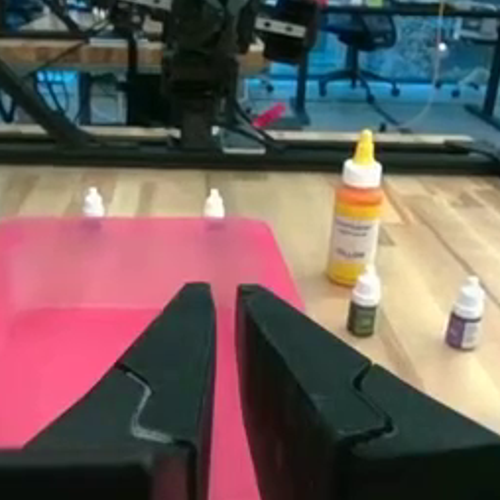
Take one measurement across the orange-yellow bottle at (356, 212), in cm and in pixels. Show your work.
Real span ≈ 11.9 cm
Edges: (348, 285), (367, 131)
Apparent span = √((367 − 348)² + (285 − 131)²) = 155 px
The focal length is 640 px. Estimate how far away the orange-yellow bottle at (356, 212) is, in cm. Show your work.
Distance from the camera = focal length × real span / apparent span = 640 × 11.9 / 155 = 49.1 cm
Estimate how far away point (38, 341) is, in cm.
41.7
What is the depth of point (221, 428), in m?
0.344
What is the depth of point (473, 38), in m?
4.135
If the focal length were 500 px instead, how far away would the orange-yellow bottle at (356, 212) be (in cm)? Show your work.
Distance from the camera = focal length × real span / apparent span = 500 × 11.9 / 155 = 38.4 cm
